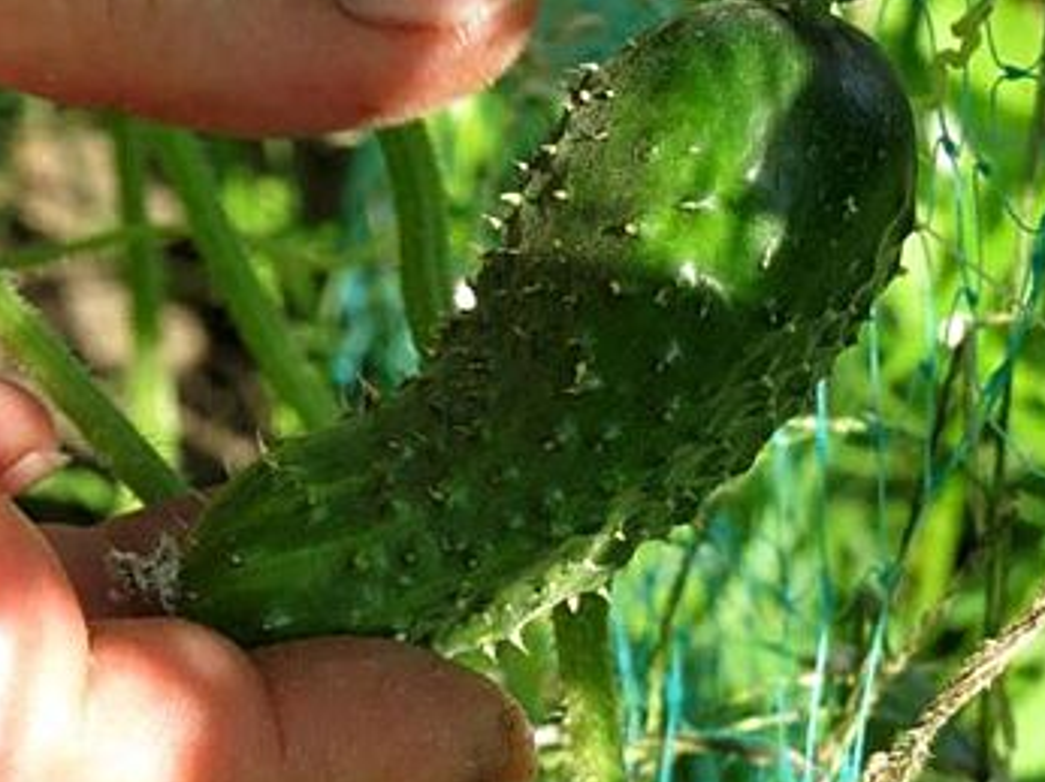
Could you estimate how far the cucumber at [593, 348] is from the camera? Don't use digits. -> thirty-five centimetres
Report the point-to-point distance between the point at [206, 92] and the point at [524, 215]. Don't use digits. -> three centimetres
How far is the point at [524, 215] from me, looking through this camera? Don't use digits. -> thirty-five centimetres
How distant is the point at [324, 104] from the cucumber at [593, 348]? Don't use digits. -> three centimetres
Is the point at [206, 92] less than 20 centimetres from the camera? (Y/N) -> N
